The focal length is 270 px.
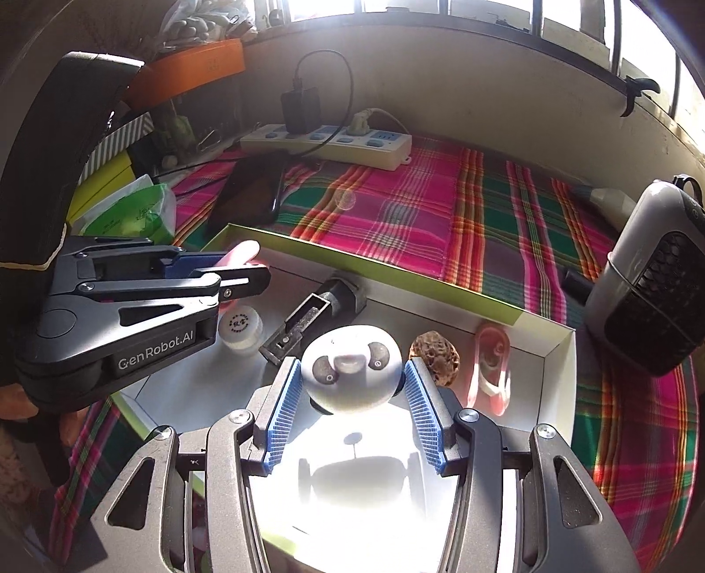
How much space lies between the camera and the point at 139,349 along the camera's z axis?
6.5 cm

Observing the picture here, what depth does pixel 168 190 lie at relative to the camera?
22.5 cm

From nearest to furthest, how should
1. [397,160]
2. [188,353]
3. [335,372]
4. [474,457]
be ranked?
1. [474,457]
2. [188,353]
3. [335,372]
4. [397,160]

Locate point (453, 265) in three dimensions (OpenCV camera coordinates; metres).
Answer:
(0.078, -0.023, 0.194)

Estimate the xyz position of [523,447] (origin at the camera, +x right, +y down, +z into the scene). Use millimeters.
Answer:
(54, 47, 62)

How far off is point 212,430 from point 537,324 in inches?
6.23

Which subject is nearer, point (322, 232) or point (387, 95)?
point (322, 232)

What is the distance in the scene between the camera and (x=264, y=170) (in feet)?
0.954

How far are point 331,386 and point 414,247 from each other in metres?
0.137

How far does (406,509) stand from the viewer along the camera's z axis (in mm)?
99

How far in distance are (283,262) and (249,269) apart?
0.044 m

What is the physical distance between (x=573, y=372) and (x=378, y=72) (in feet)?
1.505

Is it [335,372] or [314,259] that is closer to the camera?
[335,372]

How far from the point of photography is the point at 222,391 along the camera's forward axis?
0.141 meters

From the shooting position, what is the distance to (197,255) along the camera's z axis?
0.139 metres

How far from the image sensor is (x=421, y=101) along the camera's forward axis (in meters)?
0.337

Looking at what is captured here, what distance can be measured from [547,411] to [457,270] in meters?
0.119

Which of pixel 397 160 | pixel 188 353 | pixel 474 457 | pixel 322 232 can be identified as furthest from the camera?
pixel 397 160

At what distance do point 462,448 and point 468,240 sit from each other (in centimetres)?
18.3

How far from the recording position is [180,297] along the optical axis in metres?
0.098

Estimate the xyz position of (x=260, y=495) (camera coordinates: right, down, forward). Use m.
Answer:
(-0.046, 0.102, 0.105)

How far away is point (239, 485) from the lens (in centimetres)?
5.0

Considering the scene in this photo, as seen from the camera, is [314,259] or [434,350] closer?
[434,350]
